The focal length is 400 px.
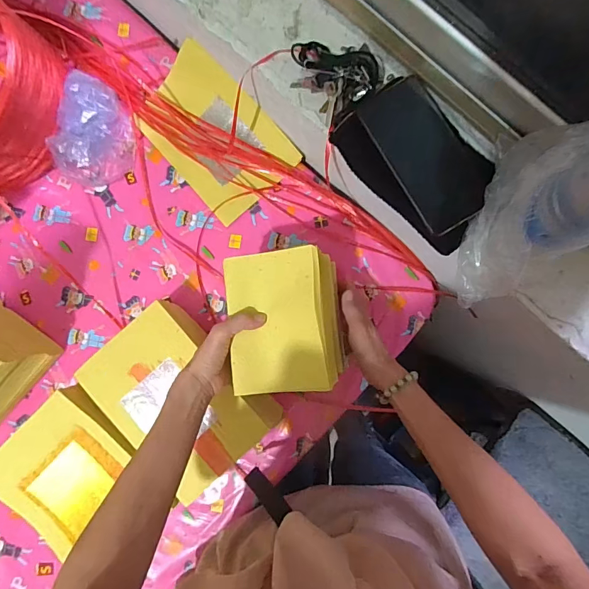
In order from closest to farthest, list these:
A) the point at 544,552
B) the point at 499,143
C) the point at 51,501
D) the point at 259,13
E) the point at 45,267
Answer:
the point at 544,552, the point at 499,143, the point at 259,13, the point at 51,501, the point at 45,267

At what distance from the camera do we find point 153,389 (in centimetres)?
53.7

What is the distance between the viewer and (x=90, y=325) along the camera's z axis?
61.1 centimetres

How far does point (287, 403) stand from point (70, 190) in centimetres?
47.4

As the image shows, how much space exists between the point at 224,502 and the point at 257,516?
130mm

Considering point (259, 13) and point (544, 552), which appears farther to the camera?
point (259, 13)

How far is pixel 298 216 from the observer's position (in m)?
0.61

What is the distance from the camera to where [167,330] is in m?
0.54

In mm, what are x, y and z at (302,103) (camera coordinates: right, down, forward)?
(10, -233, 485)

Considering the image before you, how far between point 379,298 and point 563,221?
283 millimetres

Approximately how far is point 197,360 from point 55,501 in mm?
322

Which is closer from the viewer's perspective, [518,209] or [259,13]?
[518,209]

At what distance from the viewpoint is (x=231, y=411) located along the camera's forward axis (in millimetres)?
530

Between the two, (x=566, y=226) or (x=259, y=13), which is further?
(x=259, y=13)

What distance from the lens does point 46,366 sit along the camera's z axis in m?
0.59

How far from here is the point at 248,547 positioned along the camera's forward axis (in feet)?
1.47

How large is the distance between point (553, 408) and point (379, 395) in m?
0.88

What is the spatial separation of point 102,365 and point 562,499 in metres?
0.84

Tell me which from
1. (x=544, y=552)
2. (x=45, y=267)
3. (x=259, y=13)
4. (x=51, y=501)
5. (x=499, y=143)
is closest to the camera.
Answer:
(x=544, y=552)

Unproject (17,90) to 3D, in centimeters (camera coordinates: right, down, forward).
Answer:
(-35.1, -25.9, 50.4)

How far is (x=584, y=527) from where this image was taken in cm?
73.2

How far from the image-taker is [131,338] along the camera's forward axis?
0.54 m

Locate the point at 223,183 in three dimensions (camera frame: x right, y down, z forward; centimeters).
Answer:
(-10.9, -17.0, 60.6)
